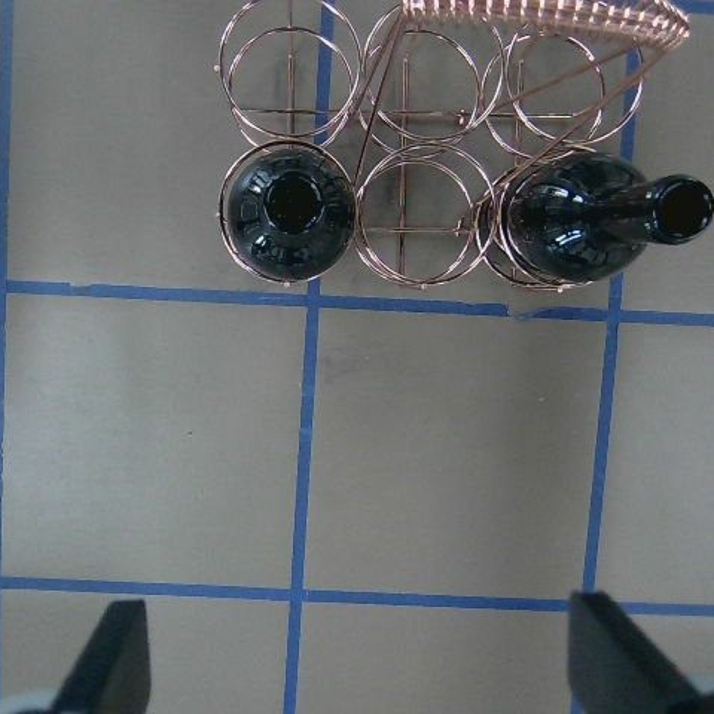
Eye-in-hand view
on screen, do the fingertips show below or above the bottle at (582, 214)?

The fingertips appear below the bottle at (582, 214) in the shot.

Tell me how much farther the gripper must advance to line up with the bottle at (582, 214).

The bottle at (582, 214): 8.1 in.

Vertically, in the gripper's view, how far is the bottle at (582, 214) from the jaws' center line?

Move 4.5 in up.

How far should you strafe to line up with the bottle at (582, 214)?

5.2 in right, roughly.

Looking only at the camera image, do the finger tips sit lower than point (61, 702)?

No.

